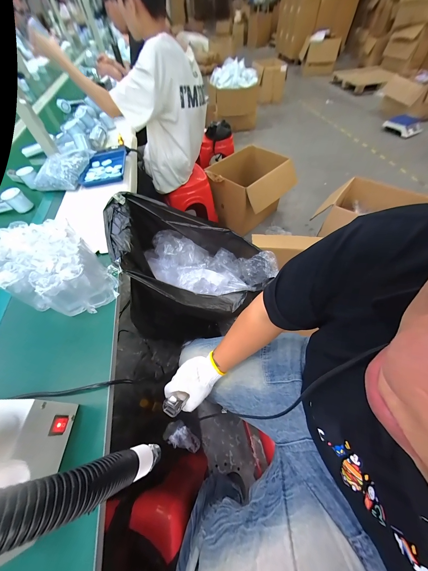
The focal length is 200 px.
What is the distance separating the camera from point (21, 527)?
111 mm

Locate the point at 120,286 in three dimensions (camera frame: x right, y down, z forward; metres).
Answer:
(-0.233, 0.003, 0.496)

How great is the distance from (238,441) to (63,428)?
827 millimetres

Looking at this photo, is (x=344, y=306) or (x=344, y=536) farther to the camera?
(x=344, y=536)

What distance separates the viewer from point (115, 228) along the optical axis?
23.77 inches

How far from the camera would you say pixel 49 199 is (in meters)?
0.762

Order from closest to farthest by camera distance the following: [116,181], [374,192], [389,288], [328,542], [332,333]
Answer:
1. [389,288]
2. [332,333]
3. [328,542]
4. [116,181]
5. [374,192]

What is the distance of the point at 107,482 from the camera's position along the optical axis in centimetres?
15.6

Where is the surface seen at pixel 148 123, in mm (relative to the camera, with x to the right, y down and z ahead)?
(-312, -767, 947)

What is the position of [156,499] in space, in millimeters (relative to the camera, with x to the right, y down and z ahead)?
(-146, 539, 502)

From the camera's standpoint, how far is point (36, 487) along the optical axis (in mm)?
124

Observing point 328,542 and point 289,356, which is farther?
point 289,356

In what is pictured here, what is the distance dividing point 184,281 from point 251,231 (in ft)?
3.402

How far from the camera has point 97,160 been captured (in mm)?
837

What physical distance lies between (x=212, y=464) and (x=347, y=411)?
87.4 centimetres

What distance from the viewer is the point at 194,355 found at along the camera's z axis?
578 mm

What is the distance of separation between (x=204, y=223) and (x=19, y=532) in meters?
0.765

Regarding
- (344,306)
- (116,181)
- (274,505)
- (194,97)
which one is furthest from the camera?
(194,97)

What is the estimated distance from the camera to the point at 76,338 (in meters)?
0.644

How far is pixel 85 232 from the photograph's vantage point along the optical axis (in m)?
0.783

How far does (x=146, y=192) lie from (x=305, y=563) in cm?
140.2

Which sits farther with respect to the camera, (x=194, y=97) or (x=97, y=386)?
(x=194, y=97)

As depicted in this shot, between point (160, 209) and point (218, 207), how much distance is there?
0.848 meters
